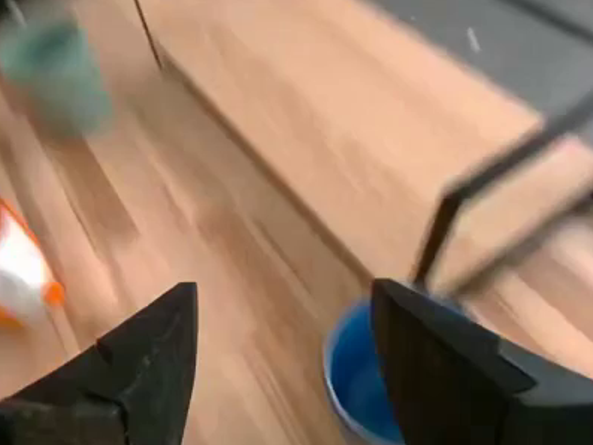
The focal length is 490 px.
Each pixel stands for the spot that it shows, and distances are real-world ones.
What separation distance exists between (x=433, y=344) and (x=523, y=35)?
6.869ft

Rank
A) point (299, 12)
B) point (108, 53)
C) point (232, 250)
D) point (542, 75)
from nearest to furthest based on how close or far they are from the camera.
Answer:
point (232, 250), point (299, 12), point (108, 53), point (542, 75)

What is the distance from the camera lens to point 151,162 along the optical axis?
468mm

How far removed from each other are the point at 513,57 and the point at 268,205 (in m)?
1.69

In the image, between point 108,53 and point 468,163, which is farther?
point 108,53

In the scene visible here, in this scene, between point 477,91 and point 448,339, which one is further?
point 477,91

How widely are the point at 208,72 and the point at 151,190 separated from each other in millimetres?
129

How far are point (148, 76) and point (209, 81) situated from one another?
12.0 cm

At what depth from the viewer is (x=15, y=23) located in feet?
2.03

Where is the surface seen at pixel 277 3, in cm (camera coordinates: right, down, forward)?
(-2.2, -23.7, 52.1)

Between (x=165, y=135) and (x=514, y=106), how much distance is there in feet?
1.05

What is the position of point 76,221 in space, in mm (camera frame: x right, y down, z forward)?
(-206, -1, 433)

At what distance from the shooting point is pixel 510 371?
0.07 m

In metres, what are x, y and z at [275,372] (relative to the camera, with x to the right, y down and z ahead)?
(-0.016, 0.109, 0.352)

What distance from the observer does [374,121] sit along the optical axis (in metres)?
0.42

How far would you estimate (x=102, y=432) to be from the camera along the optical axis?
4.9 centimetres

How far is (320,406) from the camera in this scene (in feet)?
1.11

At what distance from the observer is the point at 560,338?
0.36 m

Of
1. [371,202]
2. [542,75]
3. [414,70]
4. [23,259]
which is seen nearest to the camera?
[23,259]

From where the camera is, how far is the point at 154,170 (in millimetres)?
462

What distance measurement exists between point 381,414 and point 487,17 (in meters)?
1.98

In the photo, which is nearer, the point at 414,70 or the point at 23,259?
the point at 23,259

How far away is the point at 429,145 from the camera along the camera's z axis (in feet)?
1.31
